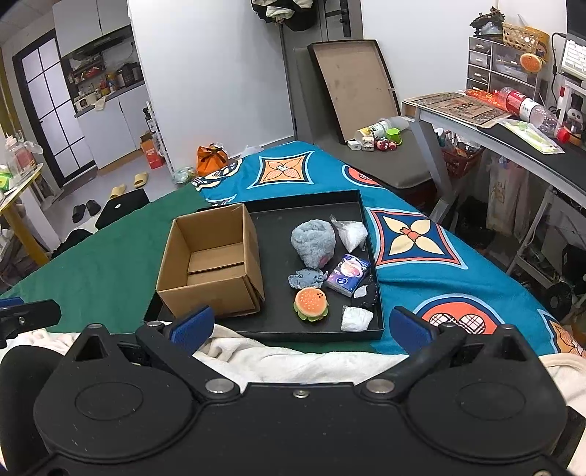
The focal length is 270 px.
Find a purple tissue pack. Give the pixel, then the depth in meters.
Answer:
(348, 275), 0.425 meters

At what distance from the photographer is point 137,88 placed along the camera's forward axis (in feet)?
6.086

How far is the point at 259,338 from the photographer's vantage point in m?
0.367

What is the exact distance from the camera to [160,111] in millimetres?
1359

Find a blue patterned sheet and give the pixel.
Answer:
(432, 264)

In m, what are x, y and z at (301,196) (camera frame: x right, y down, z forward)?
(0.001, -0.098, 0.579)

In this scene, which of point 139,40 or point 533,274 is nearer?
point 533,274

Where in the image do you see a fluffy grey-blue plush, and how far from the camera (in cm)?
[313, 242], 43.7 cm

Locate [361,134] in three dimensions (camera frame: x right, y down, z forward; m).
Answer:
(0.201, -0.357, 0.845)

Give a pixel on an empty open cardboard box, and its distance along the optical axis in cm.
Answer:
(216, 260), 50.2 cm

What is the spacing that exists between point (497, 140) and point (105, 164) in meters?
2.890

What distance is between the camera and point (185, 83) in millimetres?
1287

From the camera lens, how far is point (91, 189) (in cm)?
195.8

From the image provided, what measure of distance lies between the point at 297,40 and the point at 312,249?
1.417 meters

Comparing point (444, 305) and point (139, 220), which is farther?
point (139, 220)

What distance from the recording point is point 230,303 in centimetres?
37.9

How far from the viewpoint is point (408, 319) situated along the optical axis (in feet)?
0.343

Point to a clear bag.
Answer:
[352, 233]

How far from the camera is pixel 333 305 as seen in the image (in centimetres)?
41.1

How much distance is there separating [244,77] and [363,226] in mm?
1421

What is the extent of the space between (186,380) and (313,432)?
0.033m

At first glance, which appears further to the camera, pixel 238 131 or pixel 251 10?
pixel 238 131

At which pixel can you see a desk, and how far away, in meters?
(505, 147), 0.325 meters
